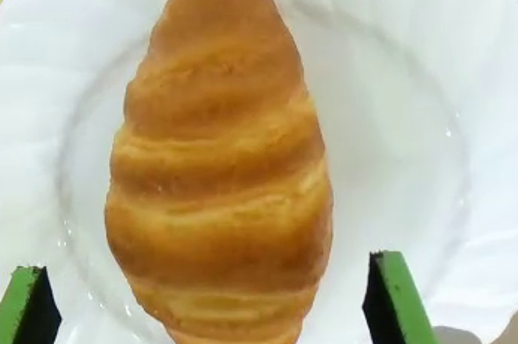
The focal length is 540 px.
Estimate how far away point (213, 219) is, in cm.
13.9
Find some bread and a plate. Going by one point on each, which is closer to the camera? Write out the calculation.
Bread: at (219, 168), depth ≈ 13.6 cm
Plate: at (434, 103), depth ≈ 15.7 cm
Compare the depths: 13.6 < 15.7
Answer: bread
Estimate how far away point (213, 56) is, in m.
0.13
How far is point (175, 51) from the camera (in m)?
0.14
